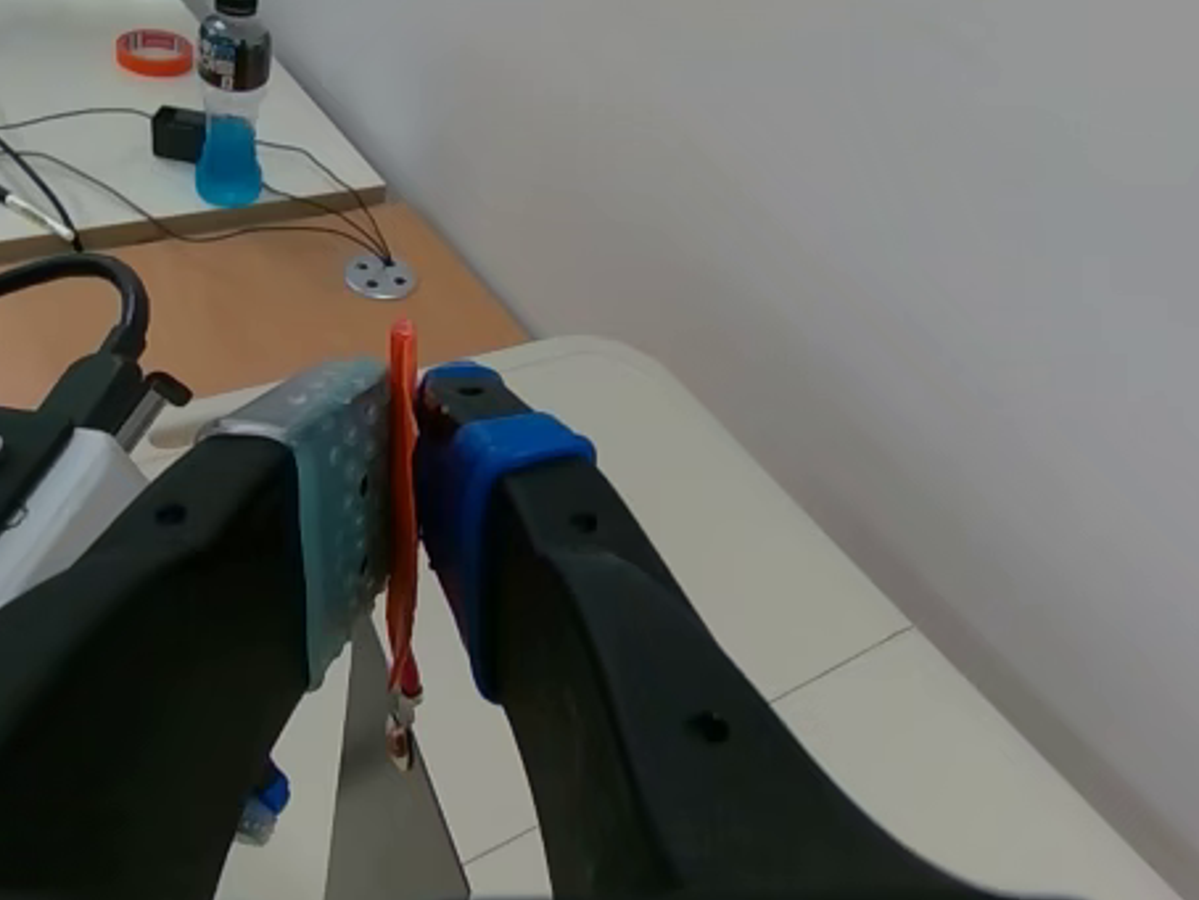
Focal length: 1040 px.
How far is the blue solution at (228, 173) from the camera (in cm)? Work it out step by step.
Real size ≈ 9.2 cm
Opposite edges: (228, 117), (228, 207)
Size in the image = 207 − 117 = 90 px
Distance from the camera = focal length × real size ÷ size in the image = 1040 × 9.2 ÷ 90 = 106.3 cm
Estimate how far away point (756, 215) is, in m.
0.76
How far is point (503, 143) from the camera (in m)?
1.00
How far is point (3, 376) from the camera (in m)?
0.85
